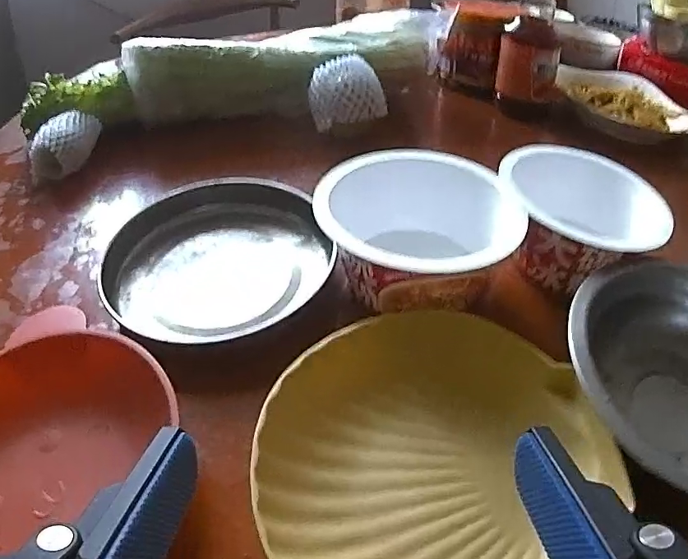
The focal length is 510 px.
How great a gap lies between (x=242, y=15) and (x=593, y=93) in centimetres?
105.1

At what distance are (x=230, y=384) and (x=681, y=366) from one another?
0.789ft

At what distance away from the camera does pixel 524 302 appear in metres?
0.274

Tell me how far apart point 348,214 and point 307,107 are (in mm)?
203

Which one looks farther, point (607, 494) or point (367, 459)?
point (367, 459)

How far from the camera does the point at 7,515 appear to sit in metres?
0.165

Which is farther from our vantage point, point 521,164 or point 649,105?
point 649,105

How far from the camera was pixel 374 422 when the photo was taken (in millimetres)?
211

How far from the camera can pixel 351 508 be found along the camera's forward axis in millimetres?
180

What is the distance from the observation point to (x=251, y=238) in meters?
0.313

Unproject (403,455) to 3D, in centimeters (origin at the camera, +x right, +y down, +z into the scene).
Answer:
(2.4, 7.3, 19.9)

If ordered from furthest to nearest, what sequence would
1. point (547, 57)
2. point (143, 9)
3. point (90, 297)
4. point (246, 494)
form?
point (143, 9)
point (547, 57)
point (90, 297)
point (246, 494)

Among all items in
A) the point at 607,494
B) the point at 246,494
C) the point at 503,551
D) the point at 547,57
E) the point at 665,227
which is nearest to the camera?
the point at 607,494

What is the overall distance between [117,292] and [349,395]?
15.0cm

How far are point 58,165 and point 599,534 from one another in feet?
1.424

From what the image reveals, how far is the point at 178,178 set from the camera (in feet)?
1.235

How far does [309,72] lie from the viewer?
409mm

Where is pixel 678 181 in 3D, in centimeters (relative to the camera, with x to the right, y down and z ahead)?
(31.3, -9.6, 39.4)

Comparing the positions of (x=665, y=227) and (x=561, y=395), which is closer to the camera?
(x=561, y=395)

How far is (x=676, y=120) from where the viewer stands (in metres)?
0.453

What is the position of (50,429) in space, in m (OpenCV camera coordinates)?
(-0.139, 0.069, 0.202)

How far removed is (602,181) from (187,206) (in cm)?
27.4

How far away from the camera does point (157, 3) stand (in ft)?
3.794
